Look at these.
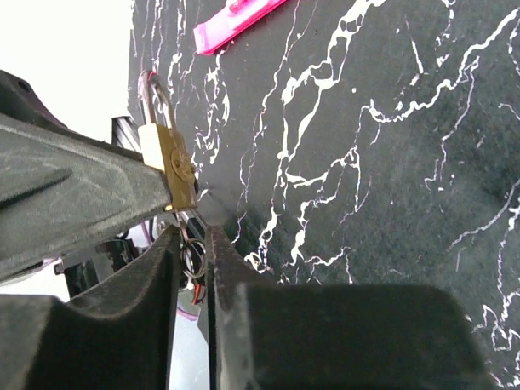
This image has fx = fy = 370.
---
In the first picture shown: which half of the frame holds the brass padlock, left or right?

Left.

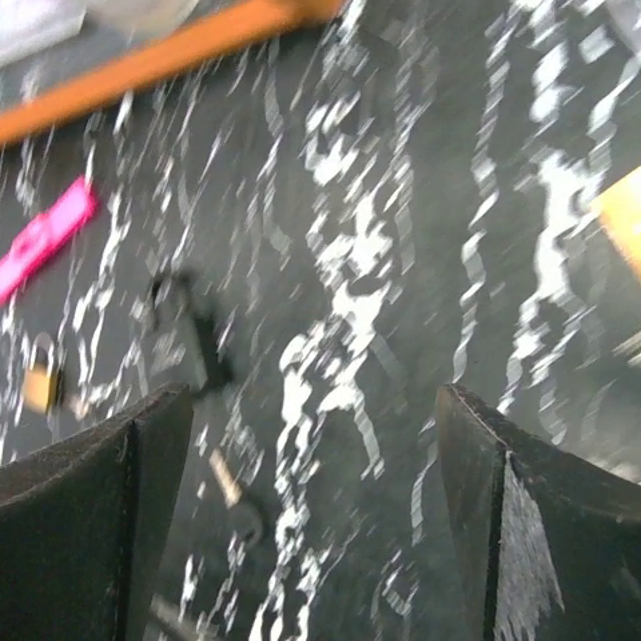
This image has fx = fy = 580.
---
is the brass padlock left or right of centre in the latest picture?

Left.

